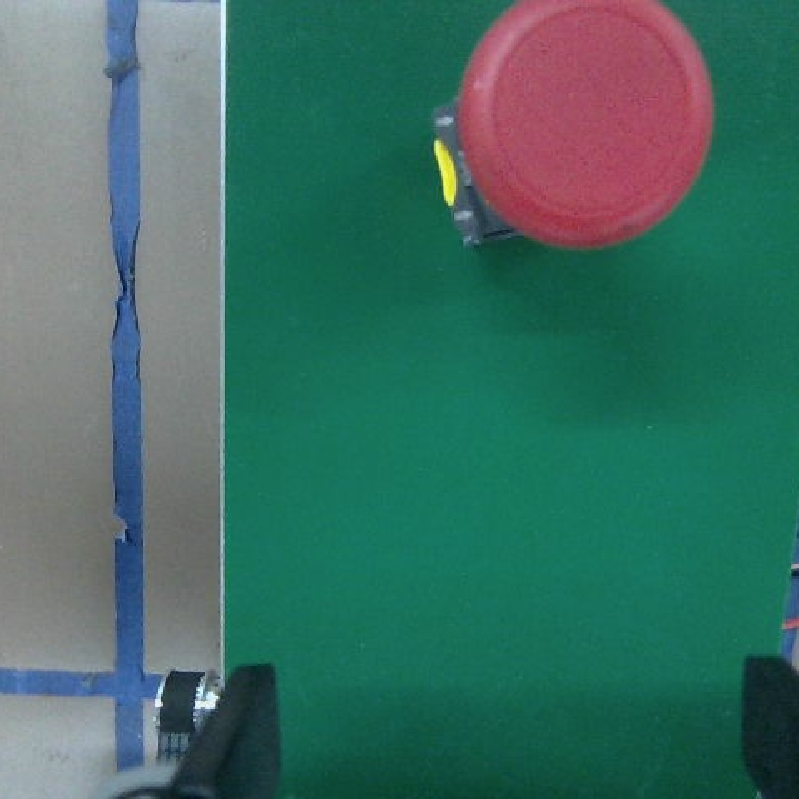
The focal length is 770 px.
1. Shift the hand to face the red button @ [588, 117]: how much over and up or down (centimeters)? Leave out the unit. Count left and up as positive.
[-1.2, 10.8]
